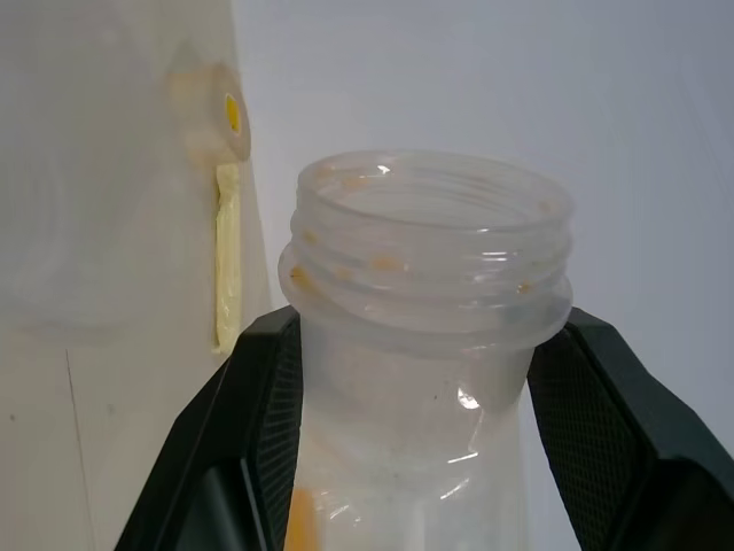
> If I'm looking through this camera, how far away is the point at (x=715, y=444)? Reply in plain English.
From the viewpoint of this photo, the point at (x=715, y=444) is 58 millimeters away.
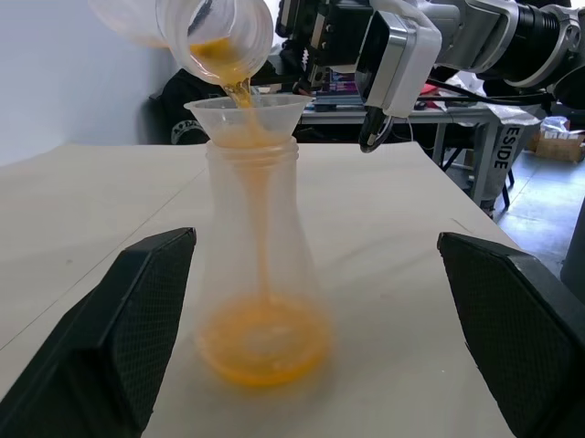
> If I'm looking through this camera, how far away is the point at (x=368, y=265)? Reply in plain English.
From the viewpoint of this photo, the point at (x=368, y=265) is 334 millimeters away.
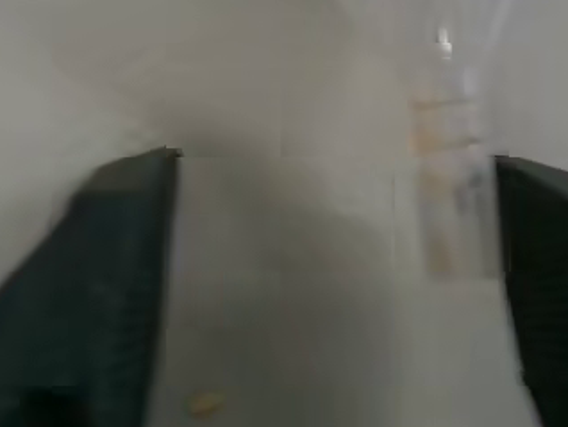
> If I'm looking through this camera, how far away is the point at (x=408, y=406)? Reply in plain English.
From the viewpoint of this photo, the point at (x=408, y=406) is 98 millimeters away.
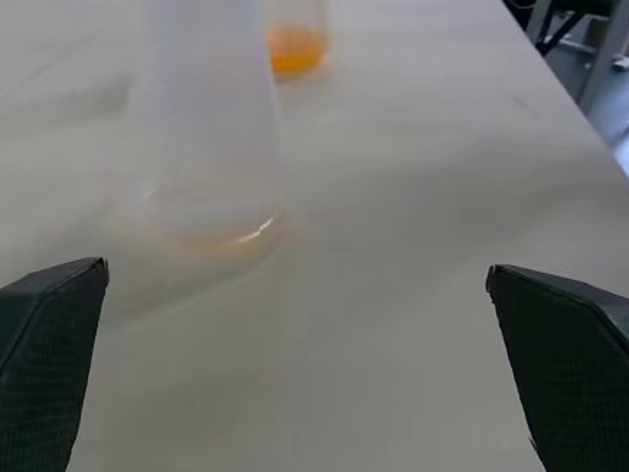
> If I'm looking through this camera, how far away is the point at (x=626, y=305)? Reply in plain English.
From the viewpoint of this photo, the point at (x=626, y=305) is 78 millimeters away.
